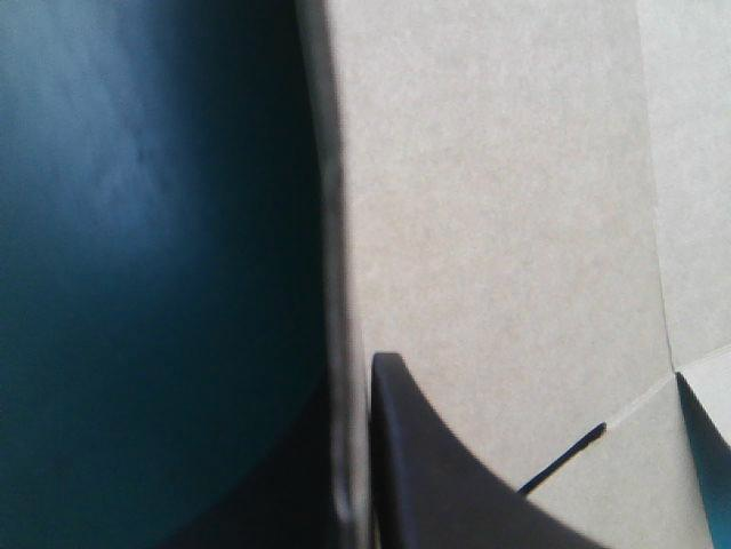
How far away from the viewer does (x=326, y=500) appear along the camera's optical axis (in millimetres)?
68

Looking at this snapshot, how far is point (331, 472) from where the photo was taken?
0.075m

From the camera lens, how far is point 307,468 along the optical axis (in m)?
0.075

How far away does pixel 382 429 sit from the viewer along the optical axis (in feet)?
0.295

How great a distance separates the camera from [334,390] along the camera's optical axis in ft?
0.334

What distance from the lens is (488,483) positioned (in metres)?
0.072

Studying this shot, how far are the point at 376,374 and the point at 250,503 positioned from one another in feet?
0.136

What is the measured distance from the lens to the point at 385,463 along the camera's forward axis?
0.084 metres

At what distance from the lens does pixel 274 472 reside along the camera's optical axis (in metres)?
0.075

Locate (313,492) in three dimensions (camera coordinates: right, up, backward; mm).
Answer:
(-6, -30, -69)

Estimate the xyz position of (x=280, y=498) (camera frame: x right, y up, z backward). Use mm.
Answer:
(-10, -30, -68)

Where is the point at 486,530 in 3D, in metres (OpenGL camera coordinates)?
(0.013, -0.030, -0.060)

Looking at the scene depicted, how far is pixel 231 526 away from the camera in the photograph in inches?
2.44
